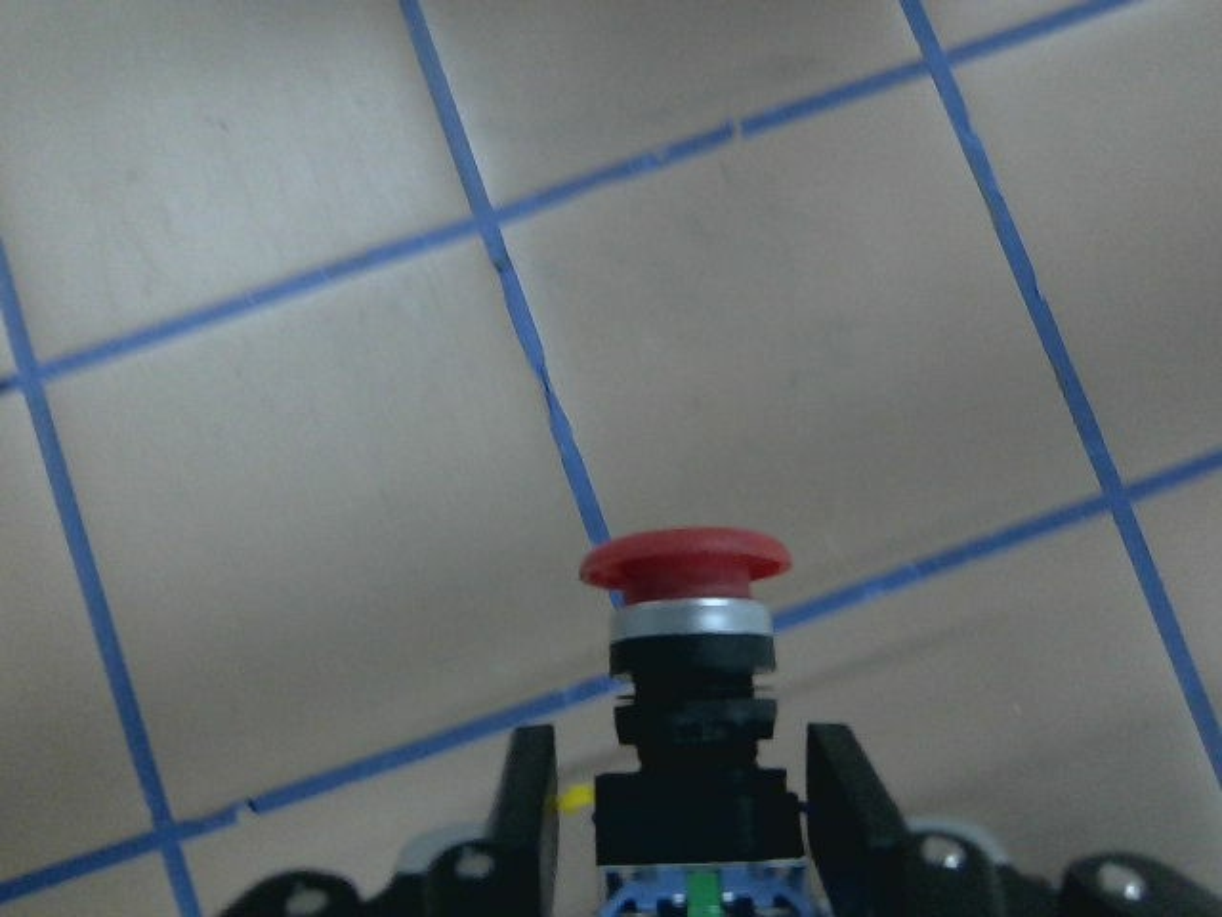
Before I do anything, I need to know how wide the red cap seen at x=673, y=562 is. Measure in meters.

0.011 m

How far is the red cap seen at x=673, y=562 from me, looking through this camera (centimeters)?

15.3 cm

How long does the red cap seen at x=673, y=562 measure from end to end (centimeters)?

3.7 cm

